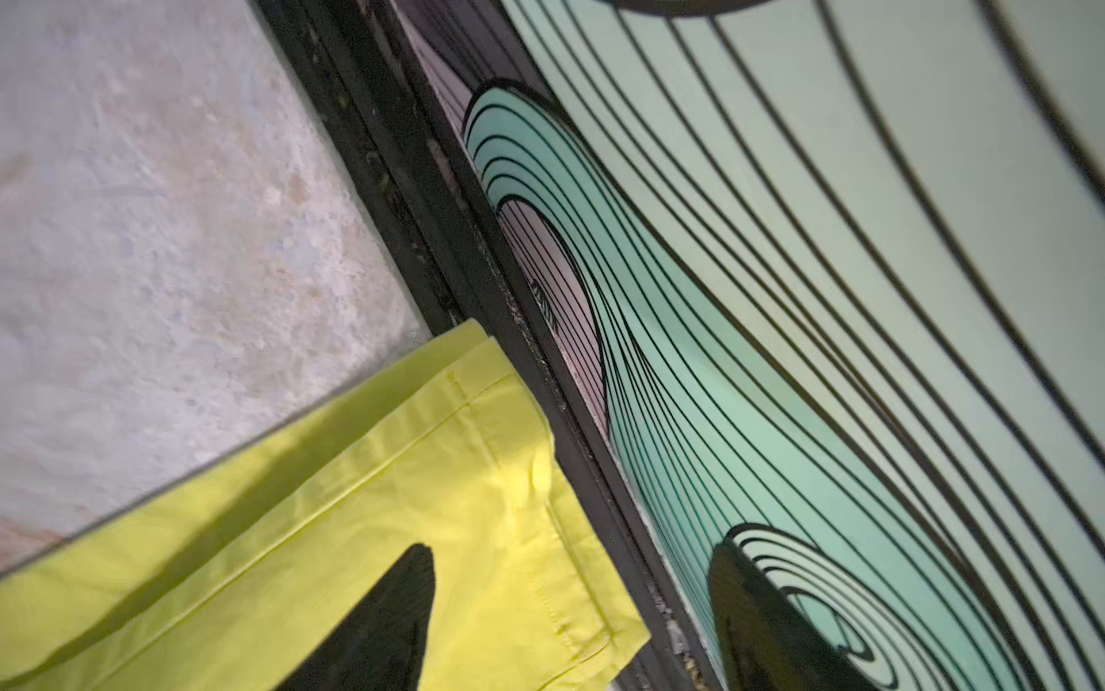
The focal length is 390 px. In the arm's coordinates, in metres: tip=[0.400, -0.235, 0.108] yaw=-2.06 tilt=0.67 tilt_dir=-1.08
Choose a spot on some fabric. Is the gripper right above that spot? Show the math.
Fabric: at (205, 591)
Going straight down, the gripper lands at: (486, 476)
Error right in the image ≈ -0.101 m
Error up in the image ≈ -0.031 m
Image right, in the arm's axes = (cos(yaw), sin(yaw)) = (cos(-2.06), sin(-2.06)) = (-0.470, -0.883)
Image up, in the arm's axes = (-sin(yaw), cos(yaw)) = (0.883, -0.470)
Move = error right × image right + error up × image up = -0.101 × (-0.470, -0.883) + (-0.031) × (0.883, -0.470) = (0.020, 0.104) m
New position = tip + move = (0.400, -0.235) + (0.020, 0.104) = (0.420, -0.131) m
Length of the move = √(0.020² + 0.104²) = 0.106 m
Lined up (within 0.02 m)? 0.106 ≥ 0.02, so no
